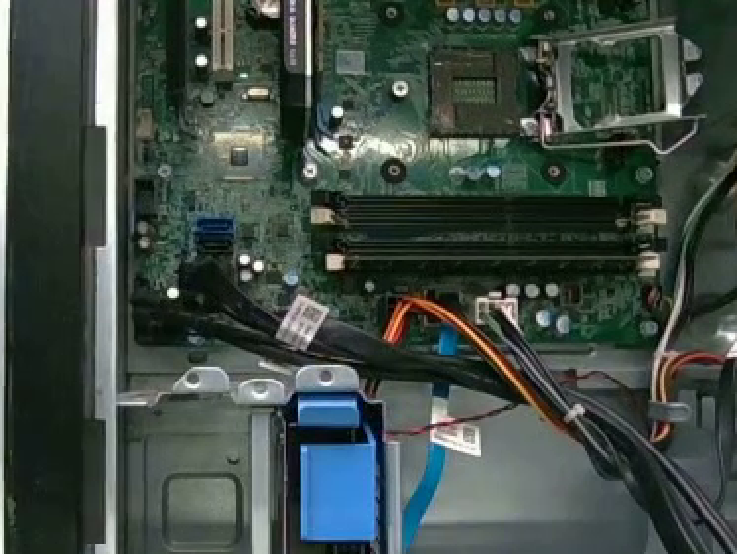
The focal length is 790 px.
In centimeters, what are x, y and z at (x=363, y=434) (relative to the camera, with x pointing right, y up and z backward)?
(-0.2, -4.6, -22.6)

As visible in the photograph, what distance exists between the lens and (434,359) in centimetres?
30.6

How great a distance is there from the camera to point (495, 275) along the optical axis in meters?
0.362

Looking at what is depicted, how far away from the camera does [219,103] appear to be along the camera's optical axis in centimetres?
36.0

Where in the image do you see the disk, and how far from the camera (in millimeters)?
(328, 472), 210 millimeters

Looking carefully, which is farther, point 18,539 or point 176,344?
point 176,344

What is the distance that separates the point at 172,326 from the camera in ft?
1.094

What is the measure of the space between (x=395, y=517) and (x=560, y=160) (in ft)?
0.708

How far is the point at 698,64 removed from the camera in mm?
364

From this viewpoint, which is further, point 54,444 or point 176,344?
point 176,344

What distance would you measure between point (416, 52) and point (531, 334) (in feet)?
0.464

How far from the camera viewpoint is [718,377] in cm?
32.2

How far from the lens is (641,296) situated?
375 mm

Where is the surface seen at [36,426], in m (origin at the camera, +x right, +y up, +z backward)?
(-0.082, -0.037, -0.185)

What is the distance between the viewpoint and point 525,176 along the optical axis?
1.233ft

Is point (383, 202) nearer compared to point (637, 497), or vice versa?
point (637, 497)

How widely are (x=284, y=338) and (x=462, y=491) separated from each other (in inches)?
5.45

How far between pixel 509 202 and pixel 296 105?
11.8 centimetres
